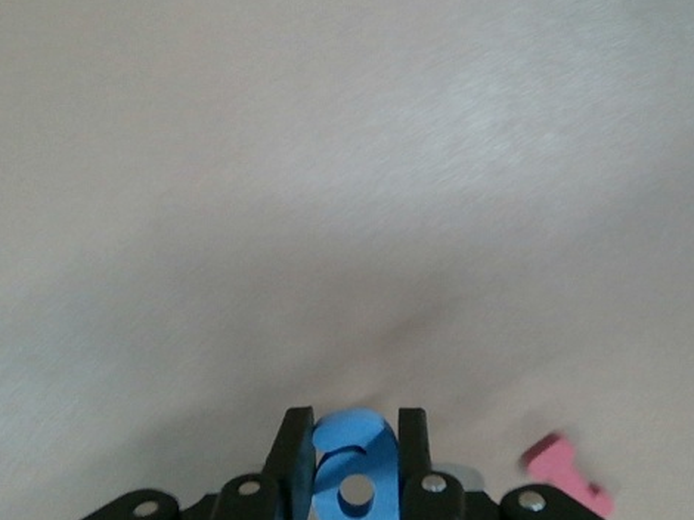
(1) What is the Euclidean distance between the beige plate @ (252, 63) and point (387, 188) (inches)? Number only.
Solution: Not in view.
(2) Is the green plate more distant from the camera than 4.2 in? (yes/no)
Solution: No green plate visible.
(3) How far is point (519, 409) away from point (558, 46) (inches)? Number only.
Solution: 4.8
